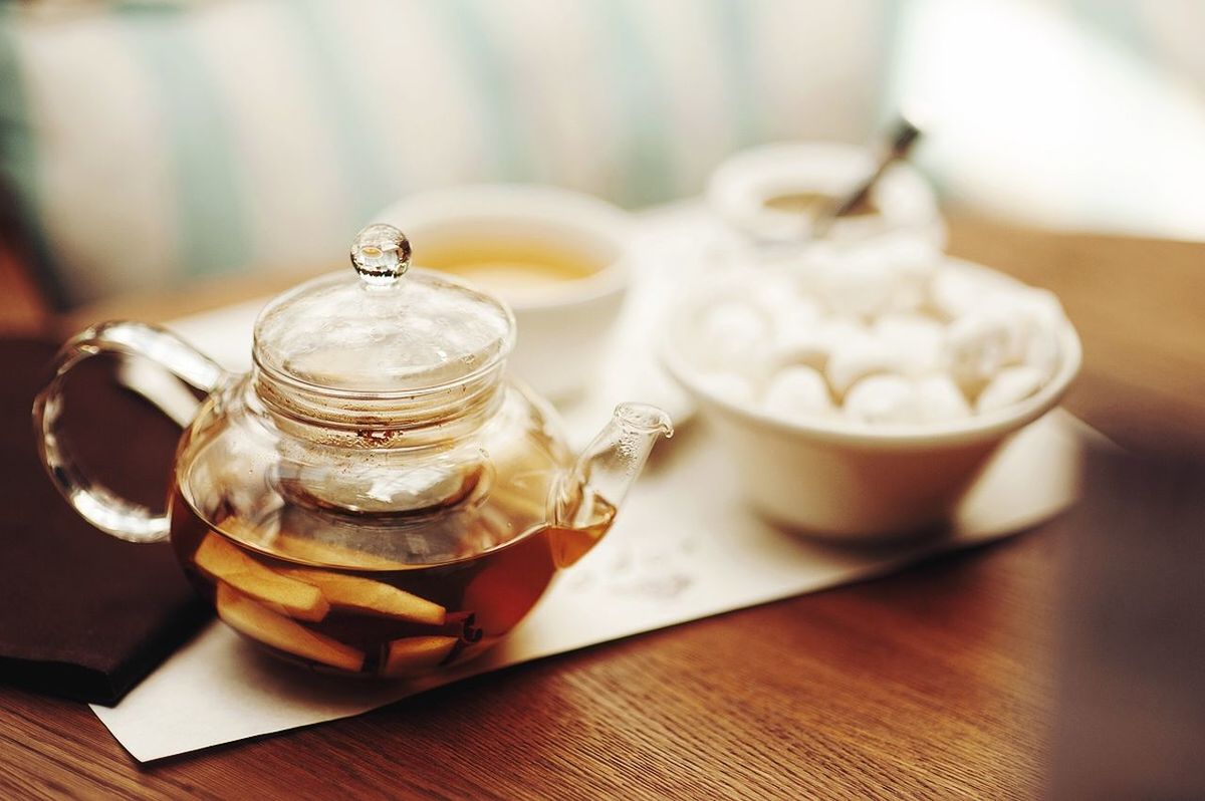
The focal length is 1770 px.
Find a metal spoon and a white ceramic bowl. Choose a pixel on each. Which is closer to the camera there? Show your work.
Metal spoon: pixel (863, 188), depth ~ 69.8 cm
White ceramic bowl: pixel (857, 454), depth ~ 55.2 cm
Compare the depths: 55.2 < 69.8
Closer to the camera: white ceramic bowl
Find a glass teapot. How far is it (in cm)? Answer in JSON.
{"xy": [367, 471], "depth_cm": 49.4}
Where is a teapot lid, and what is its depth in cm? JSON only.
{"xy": [382, 325], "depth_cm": 49.4}
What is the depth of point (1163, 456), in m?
0.626
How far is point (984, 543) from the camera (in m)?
0.594
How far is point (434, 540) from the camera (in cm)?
49.1
